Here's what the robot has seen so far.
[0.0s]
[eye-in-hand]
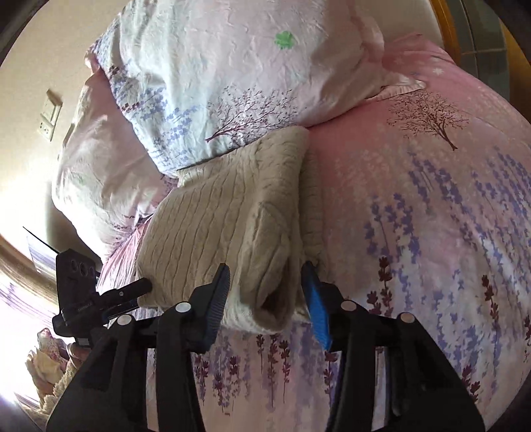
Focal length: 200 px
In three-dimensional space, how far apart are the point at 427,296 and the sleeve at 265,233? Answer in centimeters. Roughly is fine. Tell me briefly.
~12 cm
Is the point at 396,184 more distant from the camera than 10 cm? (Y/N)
Y.
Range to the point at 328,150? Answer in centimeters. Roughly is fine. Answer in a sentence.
It's about 23 cm away.
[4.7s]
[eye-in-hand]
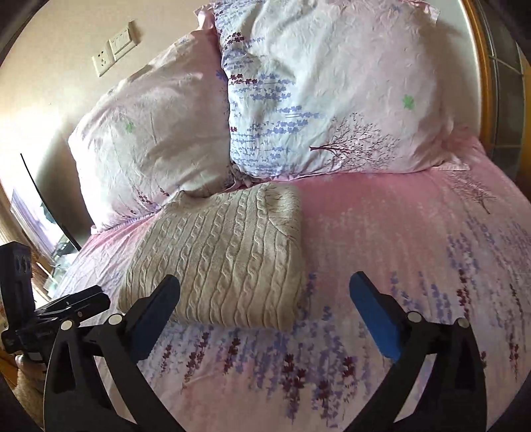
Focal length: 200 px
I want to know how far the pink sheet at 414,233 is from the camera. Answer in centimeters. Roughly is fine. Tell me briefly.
20 cm from the camera.
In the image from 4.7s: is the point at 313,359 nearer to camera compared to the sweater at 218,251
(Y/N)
Y.
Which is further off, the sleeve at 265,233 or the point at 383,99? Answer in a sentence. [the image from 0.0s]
That's the point at 383,99.
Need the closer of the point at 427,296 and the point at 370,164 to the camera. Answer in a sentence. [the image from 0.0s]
The closer one is the point at 427,296.
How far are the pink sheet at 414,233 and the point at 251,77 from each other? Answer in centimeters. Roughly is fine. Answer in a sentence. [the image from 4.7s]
It's about 32 cm.
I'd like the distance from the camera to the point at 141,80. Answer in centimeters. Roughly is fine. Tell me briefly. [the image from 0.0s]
Looks like 23 cm.
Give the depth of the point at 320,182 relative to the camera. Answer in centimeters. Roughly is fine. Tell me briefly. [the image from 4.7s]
33 cm from the camera.
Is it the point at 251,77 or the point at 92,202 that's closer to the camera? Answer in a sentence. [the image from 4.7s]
The closer one is the point at 251,77.
